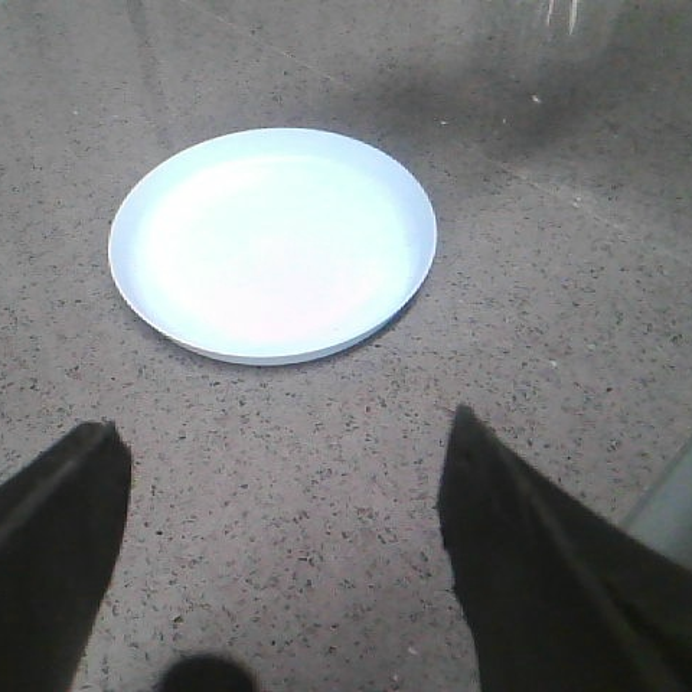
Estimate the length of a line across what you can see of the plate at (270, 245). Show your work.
Actual size ~ 18.1 cm
Edge pixels: (108, 246), (436, 246)
Size in pixels = 436 - 108 = 328 px
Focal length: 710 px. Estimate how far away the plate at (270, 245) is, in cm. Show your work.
Depth = focal length * actual size / size in pixels = 710 * 18.1 / 328 = 39.2 cm
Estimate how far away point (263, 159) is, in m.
0.46
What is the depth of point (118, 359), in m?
0.37
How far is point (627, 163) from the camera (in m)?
0.44
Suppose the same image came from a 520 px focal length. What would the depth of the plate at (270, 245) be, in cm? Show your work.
Depth = focal length * actual size / size in pixels = 520 * 18.1 / 328 = 28.7 cm
